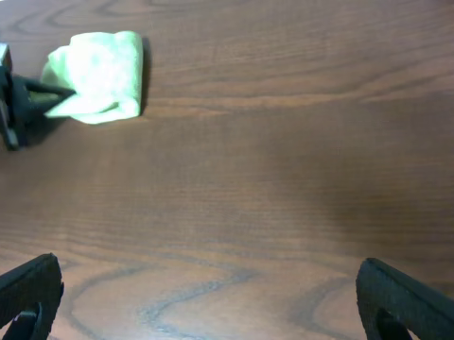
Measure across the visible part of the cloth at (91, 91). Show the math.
Actual size ≈ 12.8 cm
Endpoints: (91, 33), (91, 123)
Size in the image = 123 - 33 = 90 px
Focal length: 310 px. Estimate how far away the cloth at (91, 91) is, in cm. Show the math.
Depth = focal length × actual size / size in the image = 310 × 12.8 / 90 = 44.1 cm
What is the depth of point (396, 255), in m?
0.256
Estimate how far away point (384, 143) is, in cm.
29.8
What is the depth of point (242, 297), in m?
0.275
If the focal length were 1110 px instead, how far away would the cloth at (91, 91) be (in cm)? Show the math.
Depth = focal length × actual size / size in the image = 1110 × 12.8 / 90 = 157.9 cm
